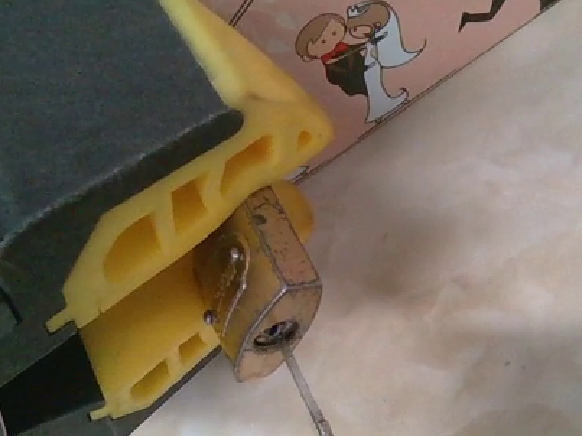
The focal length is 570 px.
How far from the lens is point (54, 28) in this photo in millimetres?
91

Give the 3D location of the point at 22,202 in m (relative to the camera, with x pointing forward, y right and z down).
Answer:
(0.070, -0.032, -0.002)

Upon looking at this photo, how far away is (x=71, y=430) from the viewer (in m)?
0.107

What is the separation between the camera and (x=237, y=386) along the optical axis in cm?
16.1

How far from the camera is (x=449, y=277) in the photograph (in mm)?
134

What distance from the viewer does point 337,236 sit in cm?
16.4

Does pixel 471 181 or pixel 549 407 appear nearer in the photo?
pixel 549 407

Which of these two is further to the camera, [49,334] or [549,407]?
[549,407]

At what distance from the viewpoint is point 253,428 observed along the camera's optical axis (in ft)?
0.494

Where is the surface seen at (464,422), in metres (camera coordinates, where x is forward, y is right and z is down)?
(0.116, 0.037, 0.044)

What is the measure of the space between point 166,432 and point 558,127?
0.139m

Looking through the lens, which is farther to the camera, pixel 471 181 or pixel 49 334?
pixel 471 181

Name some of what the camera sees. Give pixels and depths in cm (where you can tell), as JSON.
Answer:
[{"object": "brass padlock", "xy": [266, 289], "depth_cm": 9.4}, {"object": "pink tin box", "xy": [457, 7], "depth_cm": 14.6}, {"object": "key", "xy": [308, 404]}]

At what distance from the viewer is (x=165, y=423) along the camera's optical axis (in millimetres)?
172

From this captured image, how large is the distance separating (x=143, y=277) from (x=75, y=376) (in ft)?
0.091

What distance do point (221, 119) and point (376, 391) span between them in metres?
0.079

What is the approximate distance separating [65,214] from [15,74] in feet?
0.080

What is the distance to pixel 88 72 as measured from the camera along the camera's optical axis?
0.086 metres
